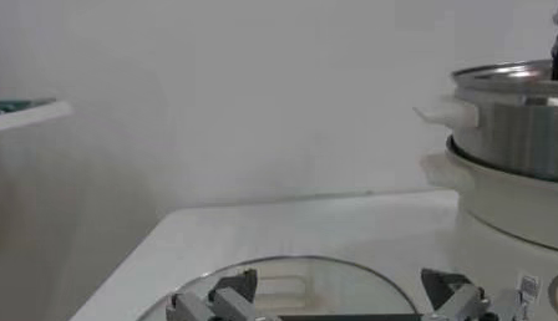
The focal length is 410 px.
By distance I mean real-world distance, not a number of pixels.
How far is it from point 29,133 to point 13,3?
21.1cm

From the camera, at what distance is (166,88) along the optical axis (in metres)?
0.709

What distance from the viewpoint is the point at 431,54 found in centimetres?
64.4

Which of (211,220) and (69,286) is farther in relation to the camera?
(69,286)

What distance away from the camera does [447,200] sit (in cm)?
64.2

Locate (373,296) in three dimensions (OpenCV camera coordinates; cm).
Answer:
(9.9, 14.2, 41.4)

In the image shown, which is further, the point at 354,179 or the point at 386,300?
the point at 354,179

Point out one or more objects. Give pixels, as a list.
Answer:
- glass cover [328, 290]

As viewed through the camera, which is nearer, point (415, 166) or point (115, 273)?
point (115, 273)

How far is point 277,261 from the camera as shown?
51.8 cm

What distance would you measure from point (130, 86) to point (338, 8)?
0.365 metres

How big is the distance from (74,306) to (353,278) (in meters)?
0.642

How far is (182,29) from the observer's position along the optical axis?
681mm

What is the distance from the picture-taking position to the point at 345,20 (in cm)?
64.7

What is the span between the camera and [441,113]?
1.159 ft

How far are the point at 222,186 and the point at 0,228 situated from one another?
0.434 metres

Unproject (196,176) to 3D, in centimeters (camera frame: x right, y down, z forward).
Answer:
(-14.4, 2.9, 74.3)

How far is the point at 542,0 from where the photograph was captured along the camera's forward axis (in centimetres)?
60.6
